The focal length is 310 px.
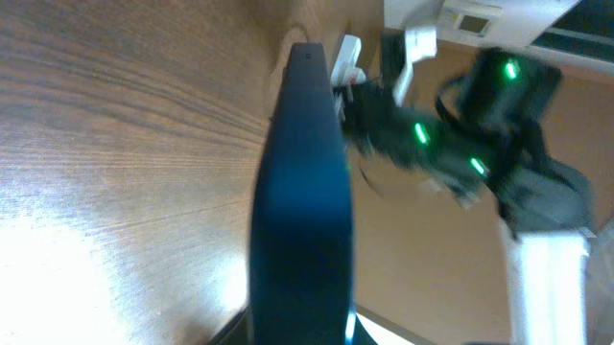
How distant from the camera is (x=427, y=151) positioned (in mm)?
300

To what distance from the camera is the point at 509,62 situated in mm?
265

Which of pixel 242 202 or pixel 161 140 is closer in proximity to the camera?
pixel 161 140

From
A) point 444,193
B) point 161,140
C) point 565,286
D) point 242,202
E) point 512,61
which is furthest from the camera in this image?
point 444,193

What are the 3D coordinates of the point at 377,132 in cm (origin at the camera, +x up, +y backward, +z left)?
(4.0, -30.8, -6.9)

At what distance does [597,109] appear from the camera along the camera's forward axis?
797 millimetres

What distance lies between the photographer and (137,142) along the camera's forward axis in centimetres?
19.9

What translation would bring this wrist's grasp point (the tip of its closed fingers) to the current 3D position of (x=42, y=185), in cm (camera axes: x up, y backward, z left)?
(2.8, -5.7, 13.0)

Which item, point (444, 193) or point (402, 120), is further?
point (444, 193)

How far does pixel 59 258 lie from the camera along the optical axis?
0.573 feet

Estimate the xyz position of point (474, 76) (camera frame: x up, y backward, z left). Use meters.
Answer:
(0.089, -0.283, -0.153)

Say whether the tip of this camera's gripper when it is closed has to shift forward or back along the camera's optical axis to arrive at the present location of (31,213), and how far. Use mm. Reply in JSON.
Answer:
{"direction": "forward", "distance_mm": 57}

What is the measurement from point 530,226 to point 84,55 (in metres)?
0.358

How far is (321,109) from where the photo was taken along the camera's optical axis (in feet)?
0.240

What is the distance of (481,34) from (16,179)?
939 millimetres

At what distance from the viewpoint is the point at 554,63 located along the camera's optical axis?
83.9 centimetres

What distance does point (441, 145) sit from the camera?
0.296 m

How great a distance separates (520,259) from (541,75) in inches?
6.78

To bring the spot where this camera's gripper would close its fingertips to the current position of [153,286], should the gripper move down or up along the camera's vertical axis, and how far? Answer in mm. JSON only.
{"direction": "down", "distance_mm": 65}

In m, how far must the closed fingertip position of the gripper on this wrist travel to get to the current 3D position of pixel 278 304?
0.046

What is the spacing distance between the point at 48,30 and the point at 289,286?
157mm

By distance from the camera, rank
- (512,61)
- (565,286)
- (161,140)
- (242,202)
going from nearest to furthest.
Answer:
(161,140) < (512,61) < (565,286) < (242,202)

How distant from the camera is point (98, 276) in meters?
0.207

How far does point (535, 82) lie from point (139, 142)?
0.320 metres

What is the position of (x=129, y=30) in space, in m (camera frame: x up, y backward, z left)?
(0.078, -0.167, 0.096)

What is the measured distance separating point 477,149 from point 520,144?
1.38 inches

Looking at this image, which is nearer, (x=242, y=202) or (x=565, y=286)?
(x=565, y=286)
